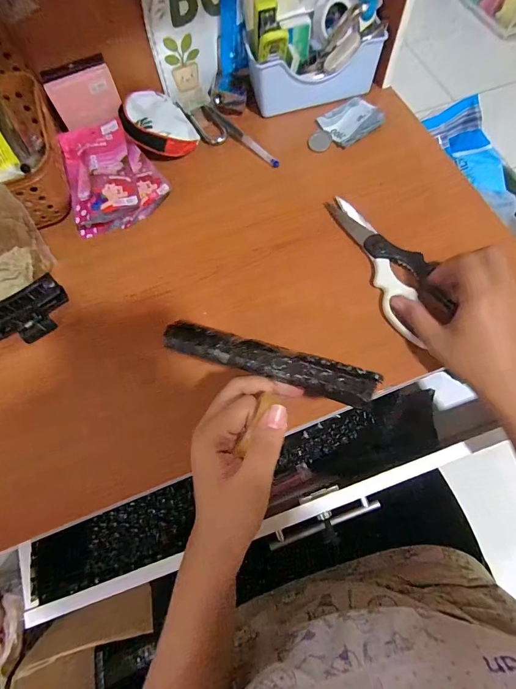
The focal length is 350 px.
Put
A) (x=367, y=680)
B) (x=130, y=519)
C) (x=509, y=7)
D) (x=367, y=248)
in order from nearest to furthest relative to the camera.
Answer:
(x=367, y=680) < (x=130, y=519) < (x=367, y=248) < (x=509, y=7)

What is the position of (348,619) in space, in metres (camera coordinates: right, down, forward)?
(0.073, 0.223, 0.287)

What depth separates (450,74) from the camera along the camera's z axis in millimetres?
1795

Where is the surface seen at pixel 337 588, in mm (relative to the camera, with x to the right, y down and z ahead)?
(79, 244, 354)

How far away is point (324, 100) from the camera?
1.493 ft

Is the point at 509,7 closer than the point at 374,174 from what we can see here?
No

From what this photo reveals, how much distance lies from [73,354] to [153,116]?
0.296 m

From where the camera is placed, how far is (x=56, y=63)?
397 millimetres

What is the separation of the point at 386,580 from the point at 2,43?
0.685 m

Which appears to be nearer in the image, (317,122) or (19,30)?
(19,30)

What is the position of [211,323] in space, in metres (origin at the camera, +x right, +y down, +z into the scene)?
(-0.048, -0.022, 0.363)

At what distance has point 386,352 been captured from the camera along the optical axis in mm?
374

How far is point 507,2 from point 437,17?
0.356m

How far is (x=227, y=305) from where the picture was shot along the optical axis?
0.374 meters

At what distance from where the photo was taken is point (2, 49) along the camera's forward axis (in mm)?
366

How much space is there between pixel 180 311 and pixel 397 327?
0.222 m

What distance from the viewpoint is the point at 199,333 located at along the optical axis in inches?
11.17

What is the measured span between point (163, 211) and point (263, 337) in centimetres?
20.0

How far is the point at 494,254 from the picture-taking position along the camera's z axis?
1.017 feet

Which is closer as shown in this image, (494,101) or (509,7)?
(509,7)

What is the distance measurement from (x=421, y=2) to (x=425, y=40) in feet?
0.502

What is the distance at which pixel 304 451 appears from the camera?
16.36 inches

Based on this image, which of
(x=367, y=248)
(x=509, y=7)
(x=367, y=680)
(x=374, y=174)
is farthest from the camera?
(x=509, y=7)
